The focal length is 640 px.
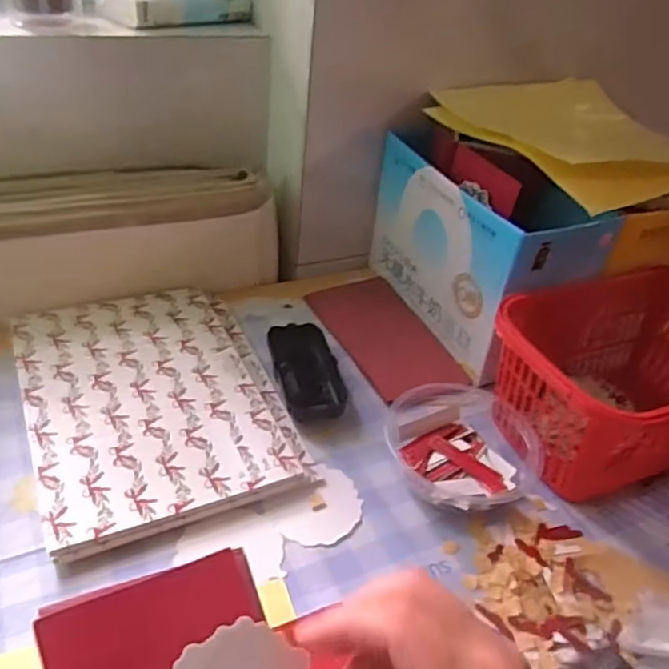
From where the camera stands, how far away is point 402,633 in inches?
8.85

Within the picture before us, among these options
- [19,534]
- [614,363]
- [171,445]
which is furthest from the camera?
[614,363]

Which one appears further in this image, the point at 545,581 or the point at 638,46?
the point at 638,46

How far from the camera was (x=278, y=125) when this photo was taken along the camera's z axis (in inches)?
26.05

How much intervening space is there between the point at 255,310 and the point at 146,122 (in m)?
0.225

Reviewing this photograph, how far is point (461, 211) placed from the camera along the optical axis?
549 millimetres

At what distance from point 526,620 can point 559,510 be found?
0.335 feet

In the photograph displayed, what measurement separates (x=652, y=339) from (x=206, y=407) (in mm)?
414

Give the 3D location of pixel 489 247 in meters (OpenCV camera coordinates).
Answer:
(0.127, -0.071, 0.526)

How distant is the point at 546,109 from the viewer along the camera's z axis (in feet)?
2.391

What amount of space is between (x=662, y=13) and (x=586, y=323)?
774 mm

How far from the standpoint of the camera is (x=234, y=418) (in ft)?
1.659

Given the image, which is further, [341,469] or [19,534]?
[341,469]

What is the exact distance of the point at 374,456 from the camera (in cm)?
50.5

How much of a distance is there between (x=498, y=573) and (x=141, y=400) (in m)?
0.297

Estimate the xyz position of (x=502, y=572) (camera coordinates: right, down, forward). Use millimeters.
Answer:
(113, 161, 432)

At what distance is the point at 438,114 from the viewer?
59.8cm

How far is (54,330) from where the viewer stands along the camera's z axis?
1.865 ft

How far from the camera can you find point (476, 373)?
581 mm

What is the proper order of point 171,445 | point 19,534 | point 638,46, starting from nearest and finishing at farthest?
point 19,534, point 171,445, point 638,46

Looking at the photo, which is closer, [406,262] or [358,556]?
[358,556]

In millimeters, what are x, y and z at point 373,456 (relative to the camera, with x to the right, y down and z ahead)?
(31, 96, 505)

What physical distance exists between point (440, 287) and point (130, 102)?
36.2 cm
